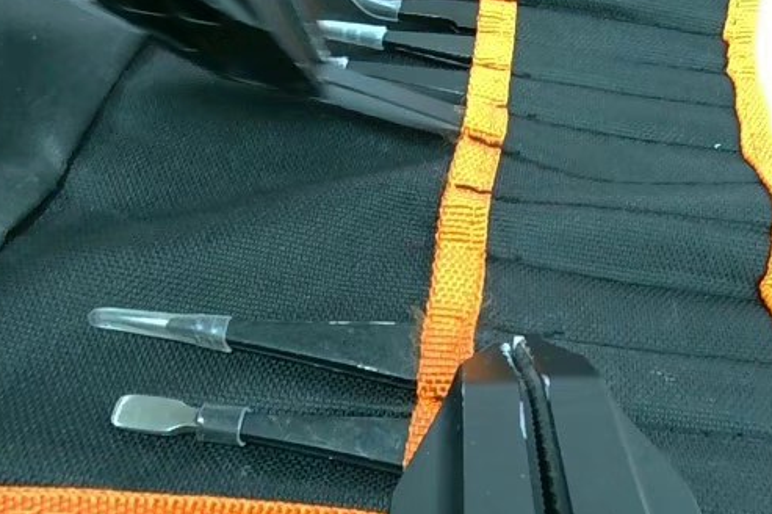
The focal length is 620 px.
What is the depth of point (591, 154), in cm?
13.6
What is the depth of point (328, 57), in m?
0.138
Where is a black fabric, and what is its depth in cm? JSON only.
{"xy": [630, 231], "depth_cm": 11.8}
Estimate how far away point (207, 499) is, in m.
0.096
